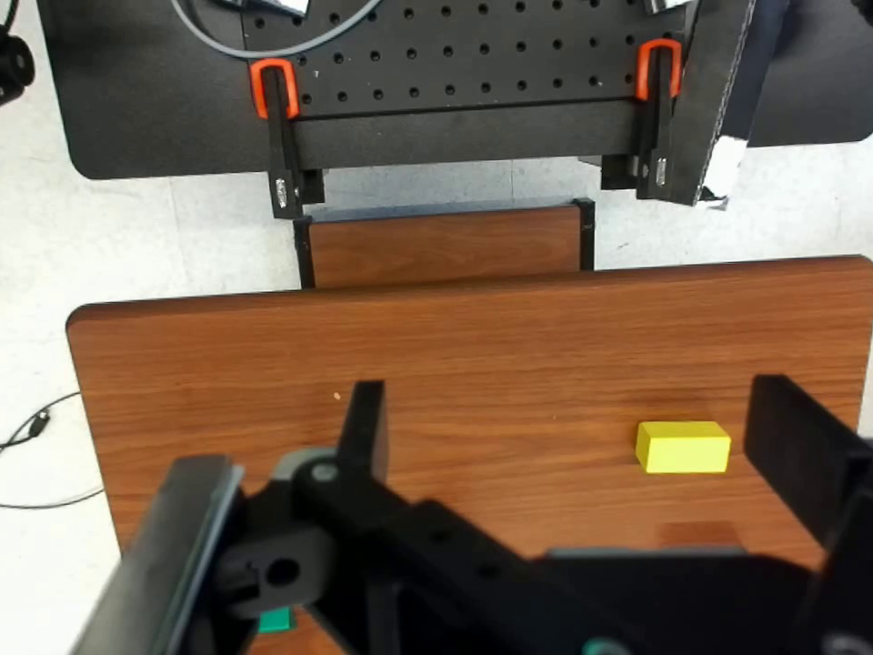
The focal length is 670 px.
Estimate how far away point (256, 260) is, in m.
1.26
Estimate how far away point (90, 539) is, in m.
1.44
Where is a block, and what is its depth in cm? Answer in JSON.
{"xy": [681, 447], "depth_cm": 50.0}
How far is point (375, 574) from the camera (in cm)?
9.3
